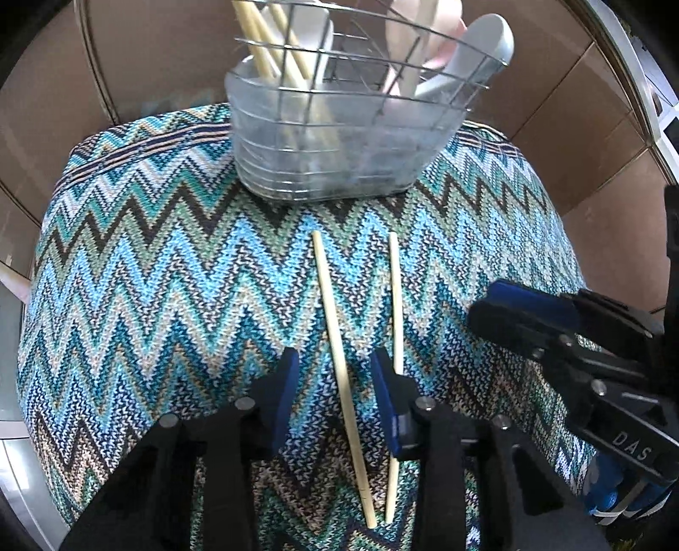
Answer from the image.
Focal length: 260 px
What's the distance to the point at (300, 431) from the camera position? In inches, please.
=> The depth of the point at (300, 431) is 5 in.
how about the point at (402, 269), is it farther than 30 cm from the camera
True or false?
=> false
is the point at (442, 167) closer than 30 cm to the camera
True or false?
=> true
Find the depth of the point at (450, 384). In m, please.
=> In camera coordinates, the point at (450, 384) has a depth of 0.15 m.
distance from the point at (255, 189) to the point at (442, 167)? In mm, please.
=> The straight-line distance between the point at (255, 189) and the point at (442, 167) is 172 mm.
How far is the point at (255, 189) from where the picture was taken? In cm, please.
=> The z-distance from the camera to the point at (255, 189) is 16 cm.
